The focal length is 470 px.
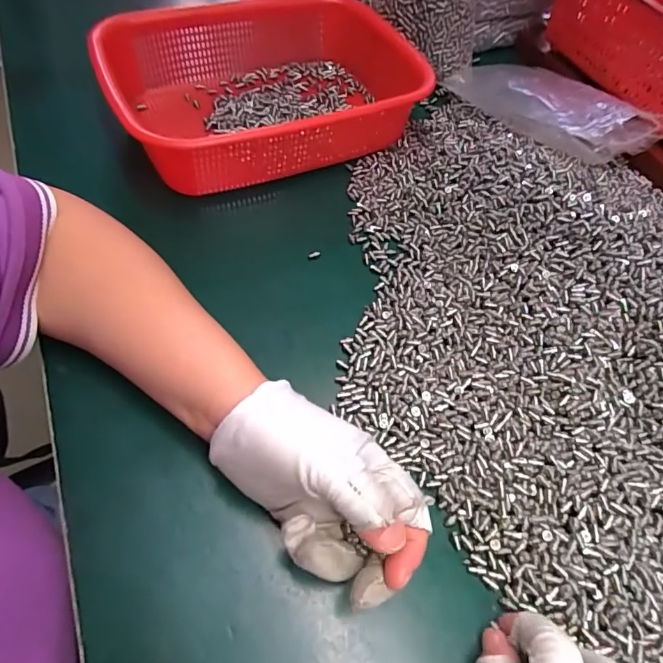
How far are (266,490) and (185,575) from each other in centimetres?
6.8

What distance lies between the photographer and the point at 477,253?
386 millimetres

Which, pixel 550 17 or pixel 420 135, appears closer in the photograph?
pixel 420 135

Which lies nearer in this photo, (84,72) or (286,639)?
(286,639)

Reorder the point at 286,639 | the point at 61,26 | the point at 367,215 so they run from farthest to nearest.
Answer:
the point at 61,26
the point at 367,215
the point at 286,639

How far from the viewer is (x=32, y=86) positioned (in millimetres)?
1126

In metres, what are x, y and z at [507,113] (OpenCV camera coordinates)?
(0.186, -0.230, 0.474)

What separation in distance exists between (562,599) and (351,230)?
29.9cm

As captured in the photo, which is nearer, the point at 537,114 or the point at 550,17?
the point at 537,114

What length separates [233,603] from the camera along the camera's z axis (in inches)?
10.36

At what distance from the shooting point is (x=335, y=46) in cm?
49.4

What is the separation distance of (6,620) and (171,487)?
0.089 meters

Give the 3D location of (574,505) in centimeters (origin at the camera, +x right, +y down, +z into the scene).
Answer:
(15.0, 10.6, 29.1)

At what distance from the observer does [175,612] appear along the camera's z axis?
258 mm

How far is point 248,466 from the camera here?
24.8 centimetres

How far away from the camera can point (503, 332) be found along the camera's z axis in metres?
0.346

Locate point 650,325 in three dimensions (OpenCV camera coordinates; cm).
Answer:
(22.9, -0.5, 32.9)

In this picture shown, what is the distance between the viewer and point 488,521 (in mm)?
288

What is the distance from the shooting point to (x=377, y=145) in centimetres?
45.2

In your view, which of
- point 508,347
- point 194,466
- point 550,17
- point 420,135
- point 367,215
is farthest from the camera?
point 550,17

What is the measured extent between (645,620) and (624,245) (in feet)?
0.807

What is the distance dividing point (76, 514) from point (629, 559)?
319 millimetres

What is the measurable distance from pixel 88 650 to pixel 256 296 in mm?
234
